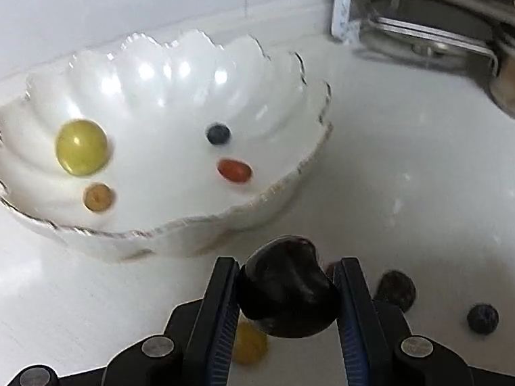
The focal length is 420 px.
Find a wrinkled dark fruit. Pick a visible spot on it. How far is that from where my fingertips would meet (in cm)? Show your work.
Where the fingertips would meet: at (285, 271), depth ≈ 13.1 cm
Wrinkled dark fruit: at (285, 291), depth ≈ 10.4 cm
Forward = object depth − fingertip depth = 10.4 − 13.1 = -2.7 cm
Right of the fingertips ≈ 0.0 cm
Down from the fingertips ≈ -0.2 cm
Total distance = √(forward² + right² + down²) = √((-2.7)² + 0.0² + (-0.2)²) = 2.7 cm
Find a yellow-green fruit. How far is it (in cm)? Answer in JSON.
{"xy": [82, 147], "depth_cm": 31.4}
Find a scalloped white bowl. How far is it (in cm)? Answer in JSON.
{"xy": [153, 96], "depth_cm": 41.3}
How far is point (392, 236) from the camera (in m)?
0.306
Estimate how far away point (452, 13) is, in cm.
57.9
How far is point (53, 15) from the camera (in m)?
0.365
